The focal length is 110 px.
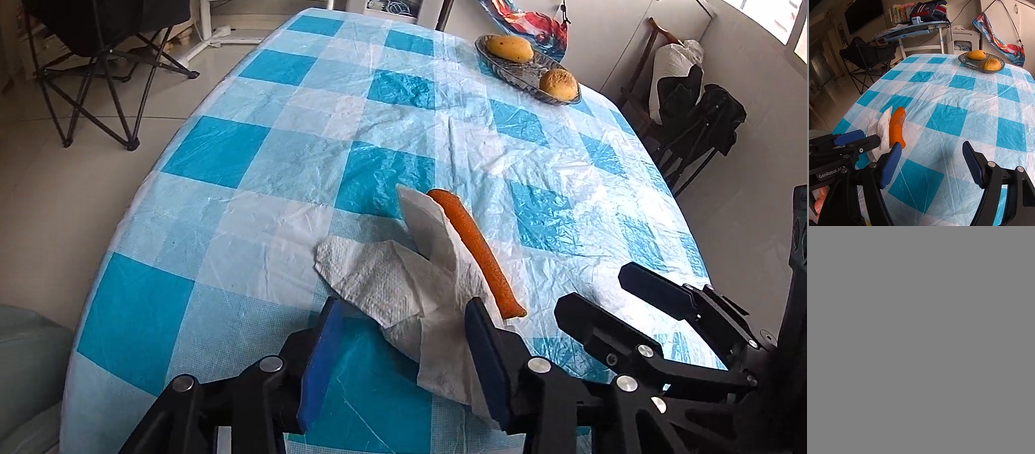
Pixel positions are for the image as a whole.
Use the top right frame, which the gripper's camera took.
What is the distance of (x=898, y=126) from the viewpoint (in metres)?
0.15

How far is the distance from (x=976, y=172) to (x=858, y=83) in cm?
190.6

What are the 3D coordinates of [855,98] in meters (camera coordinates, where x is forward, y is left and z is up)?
(1.203, 0.871, 0.199)

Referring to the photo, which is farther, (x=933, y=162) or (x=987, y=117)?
(x=987, y=117)

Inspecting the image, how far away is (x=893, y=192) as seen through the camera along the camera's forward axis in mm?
103

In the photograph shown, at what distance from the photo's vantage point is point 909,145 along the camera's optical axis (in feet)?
0.48

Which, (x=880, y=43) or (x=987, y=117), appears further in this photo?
(x=880, y=43)

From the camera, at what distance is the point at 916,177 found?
0.376 ft

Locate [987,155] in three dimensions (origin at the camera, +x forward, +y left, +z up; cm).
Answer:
(11.0, -8.3, -5.4)

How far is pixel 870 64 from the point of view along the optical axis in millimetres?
839

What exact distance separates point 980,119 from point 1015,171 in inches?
4.36

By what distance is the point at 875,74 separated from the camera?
58.85 inches

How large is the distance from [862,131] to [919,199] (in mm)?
144

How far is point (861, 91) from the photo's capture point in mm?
1266

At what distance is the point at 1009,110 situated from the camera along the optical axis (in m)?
0.14

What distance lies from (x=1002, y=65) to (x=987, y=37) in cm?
82.4

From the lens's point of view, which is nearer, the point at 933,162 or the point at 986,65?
the point at 933,162

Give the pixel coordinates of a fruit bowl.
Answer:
(981, 62)
